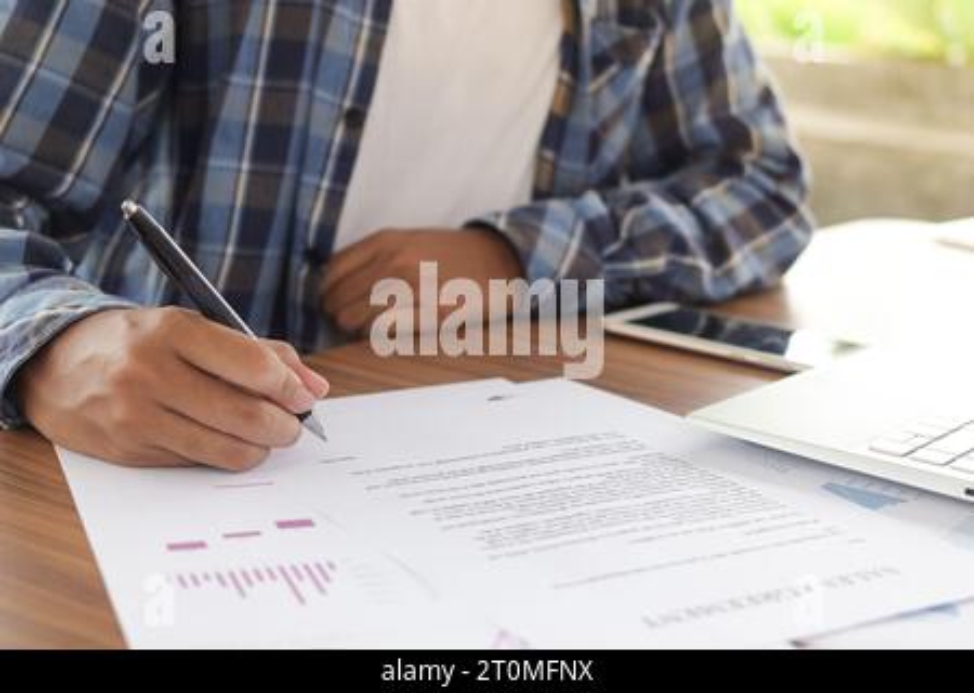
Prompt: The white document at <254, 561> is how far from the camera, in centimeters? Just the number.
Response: 88.4

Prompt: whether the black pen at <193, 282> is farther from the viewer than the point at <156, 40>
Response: No

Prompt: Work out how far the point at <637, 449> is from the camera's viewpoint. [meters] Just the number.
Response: 1.031

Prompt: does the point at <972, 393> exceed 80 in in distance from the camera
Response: No

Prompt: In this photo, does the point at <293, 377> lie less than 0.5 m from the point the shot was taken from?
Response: No

